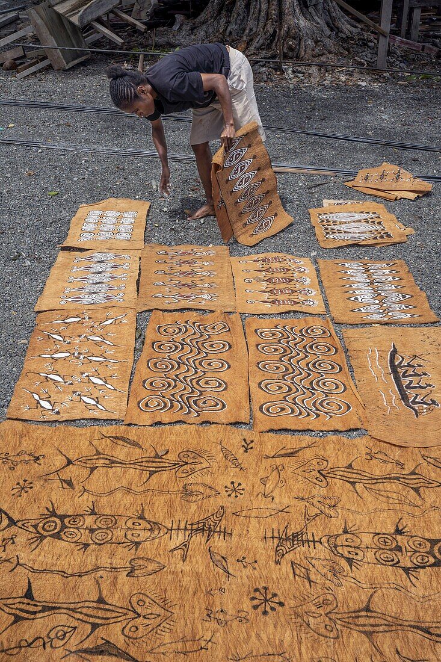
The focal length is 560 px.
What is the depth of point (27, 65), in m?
8.039
